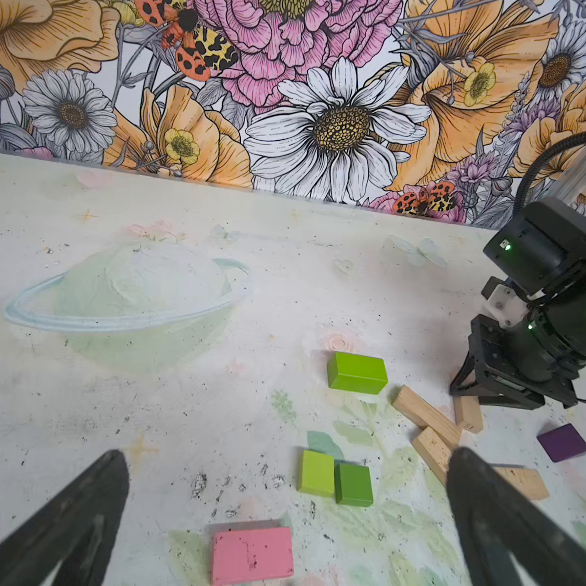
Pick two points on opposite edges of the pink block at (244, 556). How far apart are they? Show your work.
True size ≈ 5.9 cm
Edges: (213, 559), (292, 553)
Apparent size = √((292 − 213)² + (559 − 553)²) = 79 px
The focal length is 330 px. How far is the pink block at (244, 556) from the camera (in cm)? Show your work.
Distance from the camera = focal length × true size ÷ apparent size = 330 × 5.9 ÷ 79 = 24.6 cm
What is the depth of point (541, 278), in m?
0.285
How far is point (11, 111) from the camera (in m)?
0.513
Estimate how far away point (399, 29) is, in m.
0.513
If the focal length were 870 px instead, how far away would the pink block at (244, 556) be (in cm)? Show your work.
Distance from the camera = focal length × true size ÷ apparent size = 870 × 5.9 ÷ 79 = 65.0 cm
